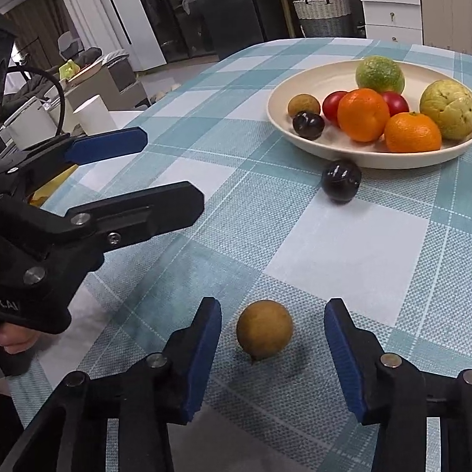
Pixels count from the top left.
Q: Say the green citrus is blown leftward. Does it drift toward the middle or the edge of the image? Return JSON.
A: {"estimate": "the middle"}
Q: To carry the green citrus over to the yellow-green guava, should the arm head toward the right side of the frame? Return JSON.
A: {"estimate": "yes"}
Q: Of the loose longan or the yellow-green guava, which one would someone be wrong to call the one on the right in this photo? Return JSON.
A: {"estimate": "the loose longan"}
